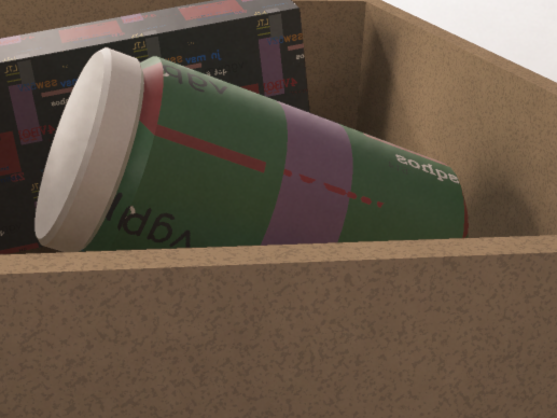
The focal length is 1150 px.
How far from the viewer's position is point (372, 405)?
0.272 metres

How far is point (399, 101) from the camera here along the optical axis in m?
0.600

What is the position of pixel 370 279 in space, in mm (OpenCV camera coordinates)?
(21, 16, 261)

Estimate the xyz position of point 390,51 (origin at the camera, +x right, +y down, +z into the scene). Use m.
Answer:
(0.059, -0.084, 0.611)

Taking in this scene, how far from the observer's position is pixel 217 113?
0.402 m

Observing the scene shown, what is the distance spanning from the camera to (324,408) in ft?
0.883

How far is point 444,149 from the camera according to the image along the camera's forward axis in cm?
54.3

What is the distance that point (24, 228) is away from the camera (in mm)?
575

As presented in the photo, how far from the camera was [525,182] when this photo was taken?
1.521 ft

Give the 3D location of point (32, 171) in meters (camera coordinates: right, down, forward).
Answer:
(-0.121, -0.018, 0.563)

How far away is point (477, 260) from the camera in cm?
26.6

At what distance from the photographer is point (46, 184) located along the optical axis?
43.2cm
